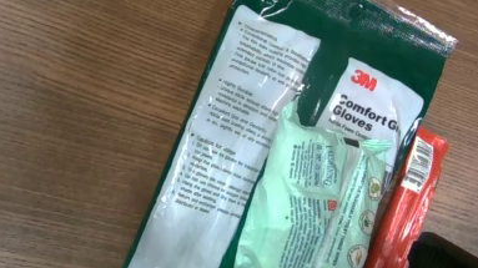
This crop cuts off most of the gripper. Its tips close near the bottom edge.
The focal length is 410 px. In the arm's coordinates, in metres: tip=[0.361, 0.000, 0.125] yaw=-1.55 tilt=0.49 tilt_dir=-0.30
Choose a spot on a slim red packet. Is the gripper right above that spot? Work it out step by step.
Slim red packet: pixel (403, 218)
Going straight down, the gripper lands at: (159, 181)
Error right in the picture ≈ 0.145 m
Error up in the picture ≈ -0.025 m
Picture right, in the arm's axes = (cos(yaw), sin(yaw)) = (cos(-1.55), sin(-1.55)) = (0.021, -1.000)
Picture up, in the arm's axes = (-sin(yaw), cos(yaw)) = (1.000, 0.021)
Move = error right × picture right + error up × picture up = 0.145 × (0.021, -1.000) + (-0.025) × (1.000, 0.021) = (-0.022, -0.146) m
Goal = tip + move = (0.361, 0.000) + (-0.022, -0.146) = (0.339, -0.146) m
Distance to move = √((-0.022)² + (-0.146)²) = 0.148 m
Lined up (within 0.02 m)? 0.148 ≥ 0.02, so no
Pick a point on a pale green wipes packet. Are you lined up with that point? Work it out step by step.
Pale green wipes packet: pixel (303, 241)
Going straight down, the gripper lands at: (159, 181)
Error right in the picture ≈ 0.069 m
Error up in the picture ≈ -0.026 m
Picture right, in the arm's axes = (cos(yaw), sin(yaw)) = (cos(-1.55), sin(-1.55)) = (0.021, -1.000)
Picture up, in the arm's axes = (-sin(yaw), cos(yaw)) = (1.000, 0.021)
Move = error right × picture right + error up × picture up = 0.069 × (0.021, -1.000) + (-0.026) × (1.000, 0.021) = (-0.025, -0.070) m
Goal = tip + move = (0.361, 0.000) + (-0.025, -0.070) = (0.336, -0.070) m
Distance to move = √((-0.025)² + (-0.070)²) = 0.074 m
Lined up (within 0.02 m)? 0.074 ≥ 0.02, so no
